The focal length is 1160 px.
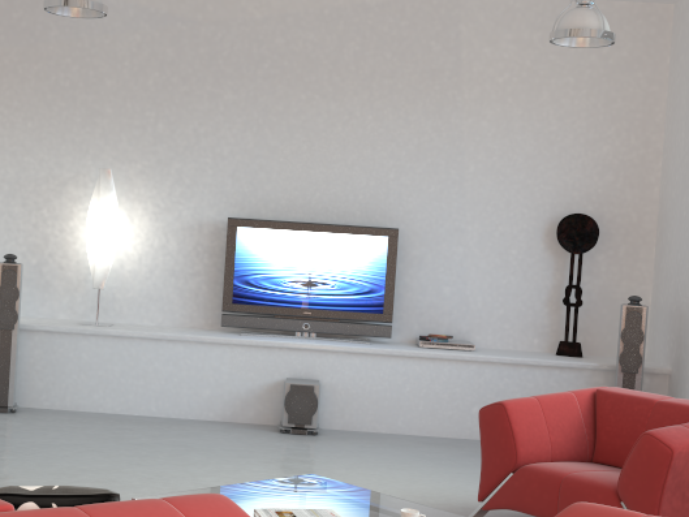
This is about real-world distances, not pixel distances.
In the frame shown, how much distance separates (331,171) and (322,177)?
9cm

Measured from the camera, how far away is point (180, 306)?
938 cm

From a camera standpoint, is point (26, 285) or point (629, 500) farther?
point (26, 285)

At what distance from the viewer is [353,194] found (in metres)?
9.40

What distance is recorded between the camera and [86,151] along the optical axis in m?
9.33

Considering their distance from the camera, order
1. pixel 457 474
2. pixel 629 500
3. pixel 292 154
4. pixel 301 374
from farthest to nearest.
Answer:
pixel 292 154
pixel 301 374
pixel 457 474
pixel 629 500

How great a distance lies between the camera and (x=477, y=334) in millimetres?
9443

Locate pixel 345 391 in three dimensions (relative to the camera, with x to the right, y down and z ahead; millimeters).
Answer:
(7, 1015, 8825)

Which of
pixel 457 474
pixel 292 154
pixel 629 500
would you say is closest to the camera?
pixel 629 500

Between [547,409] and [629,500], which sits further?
[547,409]

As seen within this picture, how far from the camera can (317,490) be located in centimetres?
533

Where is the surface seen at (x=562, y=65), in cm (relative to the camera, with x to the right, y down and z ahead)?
(174, -155, 942)

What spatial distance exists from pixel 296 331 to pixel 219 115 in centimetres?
187

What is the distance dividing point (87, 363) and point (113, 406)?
39 cm

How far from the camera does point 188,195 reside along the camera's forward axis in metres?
9.36

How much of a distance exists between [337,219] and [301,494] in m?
4.40

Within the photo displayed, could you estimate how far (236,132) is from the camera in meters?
9.36

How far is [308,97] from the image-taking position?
937 centimetres

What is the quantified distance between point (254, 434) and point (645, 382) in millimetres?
2986

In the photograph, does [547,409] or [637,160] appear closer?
[547,409]

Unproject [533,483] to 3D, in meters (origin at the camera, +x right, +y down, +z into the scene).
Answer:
(0.93, 1.11, 5.75)

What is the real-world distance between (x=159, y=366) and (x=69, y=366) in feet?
2.28

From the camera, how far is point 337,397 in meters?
8.82
